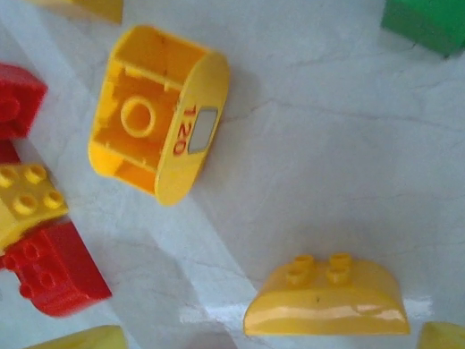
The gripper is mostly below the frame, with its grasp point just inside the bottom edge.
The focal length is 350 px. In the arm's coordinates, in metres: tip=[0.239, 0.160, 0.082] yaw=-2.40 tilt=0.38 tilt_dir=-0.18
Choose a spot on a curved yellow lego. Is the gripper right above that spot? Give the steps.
Curved yellow lego: pixel (328, 301)
Where the gripper would land: (297, 284)
Gap right in the image ≈ 0.012 m
Gap up in the image ≈ -0.004 m
Image right, in the arm's axes = (cos(yaw), sin(yaw)) = (cos(-2.40), sin(-2.40)) = (-0.737, -0.675)
Image up, in the arm's axes = (-sin(yaw), cos(yaw)) = (0.675, -0.737)
Move = gap right · image right + gap up · image up = 0.012 · (-0.737, -0.675) + (-0.004) · (0.675, -0.737) = (-0.012, -0.005) m
Goal = tip + move = (0.239, 0.160) + (-0.012, -0.005) = (0.227, 0.155) m
Length of the move = √((-0.012)² + (-0.005)²) = 0.013 m
Lined up (within 0.02 m)? 0.013 < 0.02, so yes
